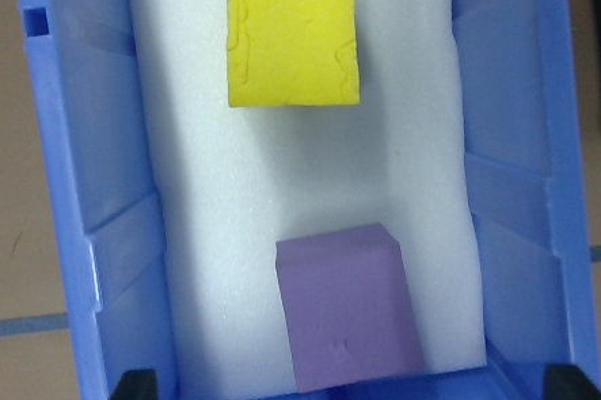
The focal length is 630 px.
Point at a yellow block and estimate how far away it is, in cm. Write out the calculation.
Pixel: (291, 40)
Edges: (228, 37), (354, 34)
Apparent size = sqrt((354 - 228)^2 + (37 - 34)^2) = 126 px
True size: about 5.6 cm
Distance from the camera = focal length * true size / apparent size = 630 * 5.6 / 126 = 28.0 cm
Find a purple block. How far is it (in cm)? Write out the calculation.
Pixel: (352, 328)
Edges: (286, 317), (409, 296)
Apparent size = sqrt((409 - 286)^2 + (317 - 296)^2) = 125 px
True size: about 5.7 cm
Distance from the camera = focal length * true size / apparent size = 630 * 5.7 / 125 = 28.7 cm
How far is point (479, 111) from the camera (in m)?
0.312
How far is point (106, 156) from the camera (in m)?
0.275
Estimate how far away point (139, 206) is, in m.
0.303
